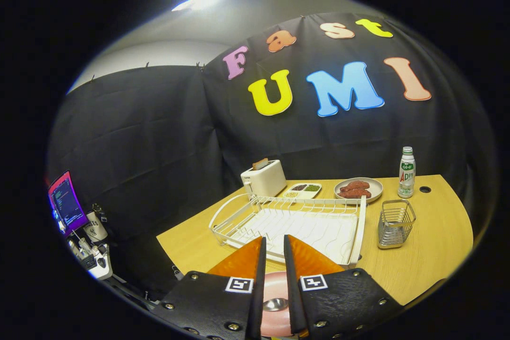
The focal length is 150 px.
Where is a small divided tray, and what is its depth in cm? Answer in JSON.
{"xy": [303, 190], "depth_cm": 70.7}
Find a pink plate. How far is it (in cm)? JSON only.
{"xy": [274, 285], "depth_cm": 22.7}
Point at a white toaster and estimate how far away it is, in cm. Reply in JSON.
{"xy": [263, 178], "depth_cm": 67.8}
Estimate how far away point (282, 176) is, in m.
0.803
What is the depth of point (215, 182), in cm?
118.0
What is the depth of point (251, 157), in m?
1.080
